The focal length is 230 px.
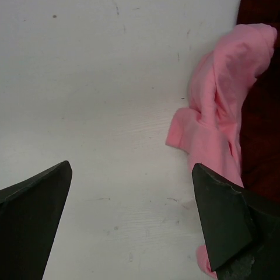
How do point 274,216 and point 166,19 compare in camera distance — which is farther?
point 166,19

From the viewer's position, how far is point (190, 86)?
36.0 cm

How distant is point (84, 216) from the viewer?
373mm

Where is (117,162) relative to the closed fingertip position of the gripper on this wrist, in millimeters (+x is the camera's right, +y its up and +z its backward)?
(-32, -17, -225)

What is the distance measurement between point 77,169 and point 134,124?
121 mm

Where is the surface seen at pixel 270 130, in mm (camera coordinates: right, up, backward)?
(190, 14, -330)

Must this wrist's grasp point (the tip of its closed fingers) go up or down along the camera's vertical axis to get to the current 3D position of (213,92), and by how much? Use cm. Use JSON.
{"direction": "up", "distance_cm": 7.7}

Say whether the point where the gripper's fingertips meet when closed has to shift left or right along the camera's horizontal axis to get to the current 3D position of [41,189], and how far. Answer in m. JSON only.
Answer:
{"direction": "left", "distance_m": 0.041}

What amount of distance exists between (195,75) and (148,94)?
0.256 feet

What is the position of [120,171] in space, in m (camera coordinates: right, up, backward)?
(-0.032, -0.051, -0.372)

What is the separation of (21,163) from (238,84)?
0.366 m

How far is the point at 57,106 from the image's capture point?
0.391 meters

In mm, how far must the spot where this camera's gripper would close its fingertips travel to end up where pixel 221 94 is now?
193

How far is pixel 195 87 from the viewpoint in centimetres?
31.5

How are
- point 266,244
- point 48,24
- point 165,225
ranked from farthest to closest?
point 48,24, point 165,225, point 266,244

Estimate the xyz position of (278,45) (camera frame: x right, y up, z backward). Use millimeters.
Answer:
(163, 111, -267)

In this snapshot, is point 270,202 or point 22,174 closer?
point 270,202

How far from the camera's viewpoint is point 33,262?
0.099 m

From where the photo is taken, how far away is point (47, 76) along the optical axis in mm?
397

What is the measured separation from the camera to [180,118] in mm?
348

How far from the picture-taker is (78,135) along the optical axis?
1.259 feet

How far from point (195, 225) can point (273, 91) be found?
23.0 cm

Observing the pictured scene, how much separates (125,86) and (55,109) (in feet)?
0.412

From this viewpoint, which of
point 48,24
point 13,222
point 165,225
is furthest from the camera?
point 48,24

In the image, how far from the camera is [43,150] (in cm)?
38.9

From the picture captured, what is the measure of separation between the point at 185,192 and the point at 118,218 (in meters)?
0.115

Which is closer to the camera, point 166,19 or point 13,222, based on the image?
point 13,222
